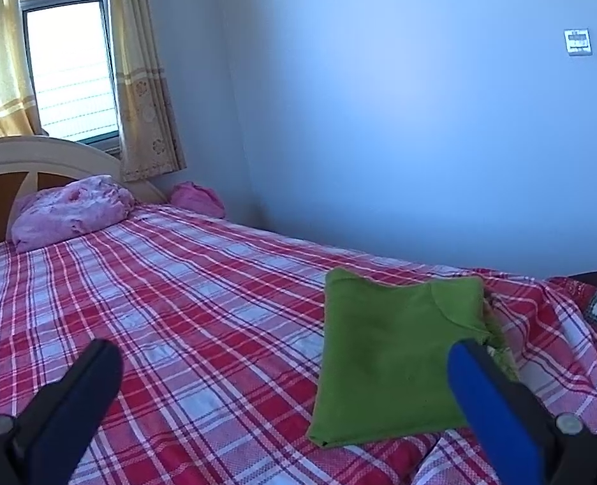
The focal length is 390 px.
Query: Please verify whether the lens is less than 100 cm from the red-and-white plaid bed sheet @ column 179, row 318. Return JSON.
Result: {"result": true}
Query: From the camera, how far is the green garment @ column 390, row 362 (cm)? Return JSON.
Result: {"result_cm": 38.0}
Query: Which of point column 161, row 25 or point column 545, row 353 is the shorter distance from the camera? Return JSON.
Result: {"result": "point column 545, row 353"}
Query: is point column 11, row 278 behind point column 300, row 18 depth-wise
Return JSON.
Result: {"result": false}
Query: In this photo, does point column 192, row 258 lie less than 200 cm from the point the shot was taken from? Return JSON.
Result: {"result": true}
